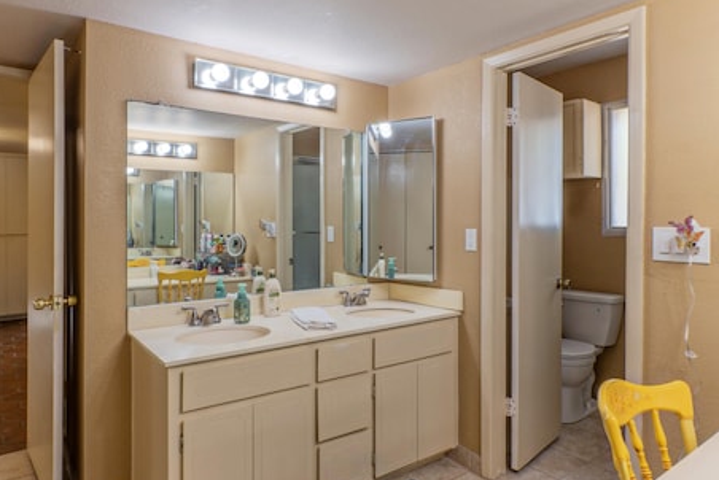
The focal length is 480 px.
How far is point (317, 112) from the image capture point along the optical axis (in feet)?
9.02

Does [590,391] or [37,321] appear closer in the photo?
[37,321]

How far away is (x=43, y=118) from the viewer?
2.08m

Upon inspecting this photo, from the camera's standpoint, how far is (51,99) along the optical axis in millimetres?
1946

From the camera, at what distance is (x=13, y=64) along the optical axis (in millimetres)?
2411

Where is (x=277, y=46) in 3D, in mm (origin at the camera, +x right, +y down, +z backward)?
(-419, -976, -2338)

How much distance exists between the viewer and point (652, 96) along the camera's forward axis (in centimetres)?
196

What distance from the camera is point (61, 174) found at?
1932 millimetres

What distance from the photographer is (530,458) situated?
2.68m

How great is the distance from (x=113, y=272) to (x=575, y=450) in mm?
2676

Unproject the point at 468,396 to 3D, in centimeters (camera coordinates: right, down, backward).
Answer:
(58, 85, -266)

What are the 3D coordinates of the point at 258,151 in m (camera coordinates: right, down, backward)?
(-0.56, -0.48, -2.55)

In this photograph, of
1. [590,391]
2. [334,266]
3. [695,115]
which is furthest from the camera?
[590,391]

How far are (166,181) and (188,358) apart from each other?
0.97m

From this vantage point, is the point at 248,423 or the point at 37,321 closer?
the point at 248,423

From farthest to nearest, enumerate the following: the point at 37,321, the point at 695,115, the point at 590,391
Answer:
the point at 590,391 > the point at 37,321 > the point at 695,115

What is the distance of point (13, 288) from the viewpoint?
567 centimetres

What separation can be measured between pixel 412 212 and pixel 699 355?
149cm

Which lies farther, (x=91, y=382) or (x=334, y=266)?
(x=334, y=266)

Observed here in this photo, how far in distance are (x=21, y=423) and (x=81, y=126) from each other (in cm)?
216

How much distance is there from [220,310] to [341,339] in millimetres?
660

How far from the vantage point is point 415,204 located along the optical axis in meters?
2.87

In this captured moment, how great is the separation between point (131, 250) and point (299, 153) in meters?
1.05
